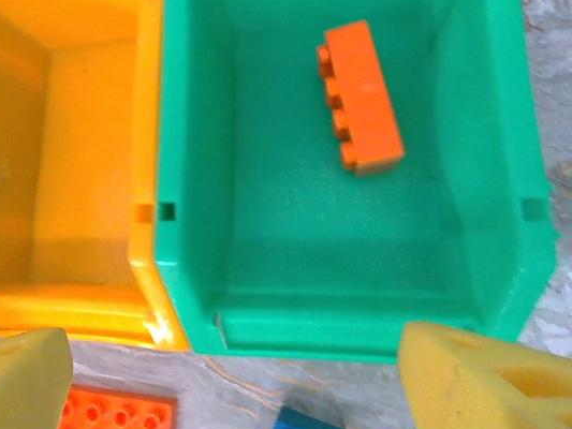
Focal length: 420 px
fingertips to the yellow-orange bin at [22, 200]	17.8cm
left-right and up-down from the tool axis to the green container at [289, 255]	Right by 2.8cm; down by 4.7cm
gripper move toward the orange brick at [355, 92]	Right by 5.4cm; up by 3.1cm; forward by 11.2cm
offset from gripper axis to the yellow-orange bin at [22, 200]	Left by 11.4cm; down by 3.1cm
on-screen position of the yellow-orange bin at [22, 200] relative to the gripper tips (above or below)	Above
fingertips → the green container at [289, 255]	11.6cm
